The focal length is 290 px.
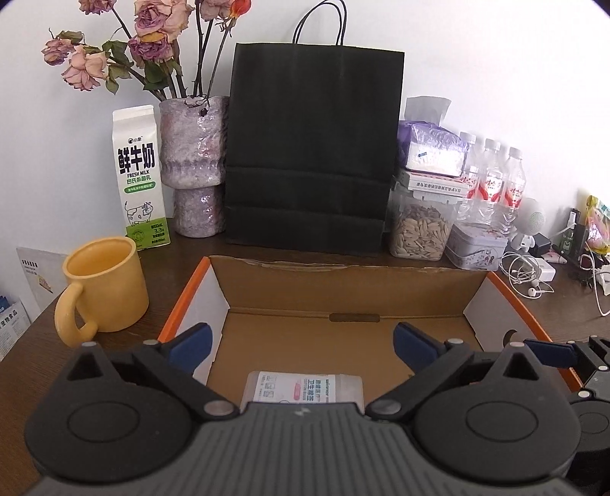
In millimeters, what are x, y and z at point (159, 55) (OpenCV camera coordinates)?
(-193, -268, 276)

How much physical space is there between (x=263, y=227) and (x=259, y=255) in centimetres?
4.7

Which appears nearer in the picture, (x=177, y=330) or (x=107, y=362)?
(x=107, y=362)

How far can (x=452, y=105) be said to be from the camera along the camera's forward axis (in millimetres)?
433

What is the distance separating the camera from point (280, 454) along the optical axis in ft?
0.145

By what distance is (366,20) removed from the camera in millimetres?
373

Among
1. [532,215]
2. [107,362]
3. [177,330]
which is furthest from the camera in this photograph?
[532,215]

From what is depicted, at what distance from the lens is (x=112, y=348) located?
0.792 ft

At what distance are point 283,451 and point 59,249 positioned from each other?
38.42 inches

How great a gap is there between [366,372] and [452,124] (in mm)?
470

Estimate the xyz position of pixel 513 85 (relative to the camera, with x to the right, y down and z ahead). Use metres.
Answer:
(0.437, -0.352, 0.388)

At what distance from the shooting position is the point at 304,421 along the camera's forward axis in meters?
0.054

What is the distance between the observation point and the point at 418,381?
2.71 inches

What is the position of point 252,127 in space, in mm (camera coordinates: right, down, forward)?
(-75, -191, 391)

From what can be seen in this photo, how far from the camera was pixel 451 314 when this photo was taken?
0.323m

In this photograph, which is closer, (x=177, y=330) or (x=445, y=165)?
(x=177, y=330)

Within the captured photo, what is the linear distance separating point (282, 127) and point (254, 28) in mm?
230

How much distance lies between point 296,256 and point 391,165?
0.204 metres

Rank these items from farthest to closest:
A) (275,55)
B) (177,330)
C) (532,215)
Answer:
1. (532,215)
2. (275,55)
3. (177,330)

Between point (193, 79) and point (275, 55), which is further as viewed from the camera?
point (193, 79)

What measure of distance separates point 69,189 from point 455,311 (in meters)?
0.888

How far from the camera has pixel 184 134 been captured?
1.246 feet

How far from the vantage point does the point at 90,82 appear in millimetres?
261
